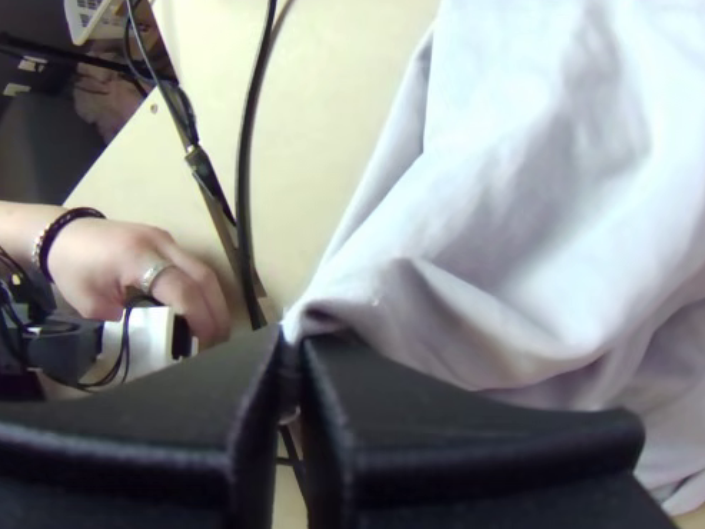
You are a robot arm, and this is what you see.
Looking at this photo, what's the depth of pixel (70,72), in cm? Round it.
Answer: Depth: 175 centimeters.
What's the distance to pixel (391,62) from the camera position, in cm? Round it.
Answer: I'd estimate 26 centimeters.
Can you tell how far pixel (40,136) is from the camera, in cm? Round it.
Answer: 160 centimeters or so.
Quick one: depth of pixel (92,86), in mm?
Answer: Looks like 1765 millimeters.
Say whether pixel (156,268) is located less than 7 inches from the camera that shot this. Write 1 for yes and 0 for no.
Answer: 0
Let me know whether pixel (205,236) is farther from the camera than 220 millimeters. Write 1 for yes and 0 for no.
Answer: 1
